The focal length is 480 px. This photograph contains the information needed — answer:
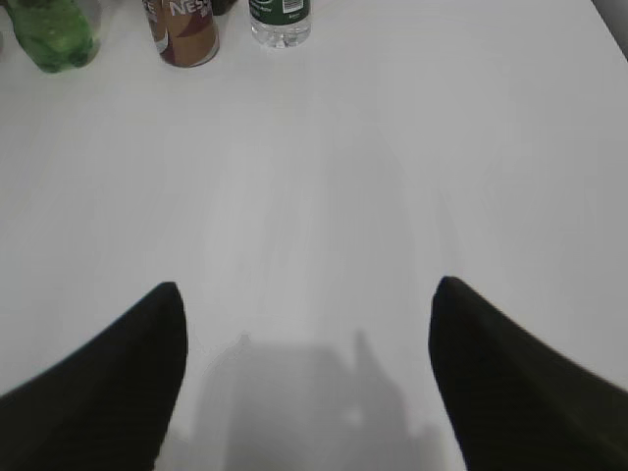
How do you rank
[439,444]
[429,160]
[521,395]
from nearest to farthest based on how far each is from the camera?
1. [521,395]
2. [439,444]
3. [429,160]

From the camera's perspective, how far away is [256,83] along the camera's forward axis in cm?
46.2

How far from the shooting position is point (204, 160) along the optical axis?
405mm

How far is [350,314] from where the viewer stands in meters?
0.327

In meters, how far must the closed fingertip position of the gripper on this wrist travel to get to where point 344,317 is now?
0.209

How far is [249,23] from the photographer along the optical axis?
51.8 cm

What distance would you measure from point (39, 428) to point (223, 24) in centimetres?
51.4

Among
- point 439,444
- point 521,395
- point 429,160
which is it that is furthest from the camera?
point 429,160

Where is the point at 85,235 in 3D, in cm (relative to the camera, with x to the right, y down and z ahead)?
(-17.1, 1.3, 36.1)

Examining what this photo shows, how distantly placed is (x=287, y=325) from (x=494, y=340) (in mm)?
243

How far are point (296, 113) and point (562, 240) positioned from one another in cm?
24.3

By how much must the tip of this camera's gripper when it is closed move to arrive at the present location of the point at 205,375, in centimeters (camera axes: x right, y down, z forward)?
(-6.8, 7.3, 18.1)

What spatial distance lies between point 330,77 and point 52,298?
1.002ft

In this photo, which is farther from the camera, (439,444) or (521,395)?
(439,444)

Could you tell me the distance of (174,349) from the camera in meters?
0.109

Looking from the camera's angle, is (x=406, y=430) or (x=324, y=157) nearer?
(x=406, y=430)

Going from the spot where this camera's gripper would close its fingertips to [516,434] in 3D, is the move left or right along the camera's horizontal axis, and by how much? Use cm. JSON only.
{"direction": "right", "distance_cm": 3.4}

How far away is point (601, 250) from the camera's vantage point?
35.7cm

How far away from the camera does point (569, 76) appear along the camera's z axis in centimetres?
46.9

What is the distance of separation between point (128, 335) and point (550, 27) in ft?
1.827

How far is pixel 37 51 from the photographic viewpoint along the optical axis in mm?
426

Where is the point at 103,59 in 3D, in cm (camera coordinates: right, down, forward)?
(-21.0, -15.6, 47.9)

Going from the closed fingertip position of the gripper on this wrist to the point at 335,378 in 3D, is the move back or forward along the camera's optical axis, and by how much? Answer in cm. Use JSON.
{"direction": "forward", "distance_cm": 18.1}

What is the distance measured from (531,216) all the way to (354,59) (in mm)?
231

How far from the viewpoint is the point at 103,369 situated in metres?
0.080

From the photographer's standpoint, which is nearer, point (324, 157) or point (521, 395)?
point (521, 395)

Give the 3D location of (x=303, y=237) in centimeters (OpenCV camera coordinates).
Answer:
(-0.9, 1.5, 36.1)
